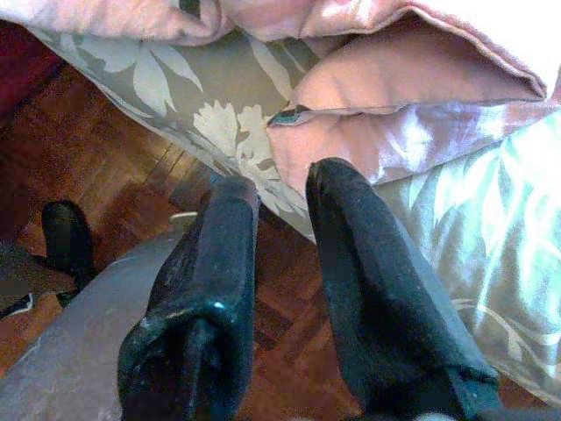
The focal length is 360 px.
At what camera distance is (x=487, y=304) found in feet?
0.830

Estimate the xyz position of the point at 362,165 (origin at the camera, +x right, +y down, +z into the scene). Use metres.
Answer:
(0.049, -0.023, 0.198)

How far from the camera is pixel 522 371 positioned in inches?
10.88

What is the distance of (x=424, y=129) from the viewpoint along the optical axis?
18.5cm

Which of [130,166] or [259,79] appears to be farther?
[130,166]

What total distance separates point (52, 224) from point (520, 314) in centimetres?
72.7

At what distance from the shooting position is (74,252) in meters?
0.663

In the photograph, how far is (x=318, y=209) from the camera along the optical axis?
93 millimetres

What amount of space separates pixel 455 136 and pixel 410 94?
0.054 meters

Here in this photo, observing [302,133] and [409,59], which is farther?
[302,133]

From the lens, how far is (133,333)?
6.2cm

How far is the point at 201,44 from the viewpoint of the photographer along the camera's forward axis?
193mm

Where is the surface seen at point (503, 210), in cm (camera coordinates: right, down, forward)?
(14.5, 0.3, 22.0)

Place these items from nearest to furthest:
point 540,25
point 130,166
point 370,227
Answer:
point 370,227, point 540,25, point 130,166

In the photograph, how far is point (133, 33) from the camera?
18.2 cm

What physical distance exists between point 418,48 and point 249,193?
0.098 metres

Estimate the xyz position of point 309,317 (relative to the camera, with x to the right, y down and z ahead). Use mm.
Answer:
(67, 218, 691)

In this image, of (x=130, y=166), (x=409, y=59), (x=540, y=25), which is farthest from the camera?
(x=130, y=166)

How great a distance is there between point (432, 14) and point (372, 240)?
3.66 inches

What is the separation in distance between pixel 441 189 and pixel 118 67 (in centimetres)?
22.2

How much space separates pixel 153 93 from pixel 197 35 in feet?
0.244

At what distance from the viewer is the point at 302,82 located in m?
0.179

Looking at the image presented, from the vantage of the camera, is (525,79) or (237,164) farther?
(237,164)
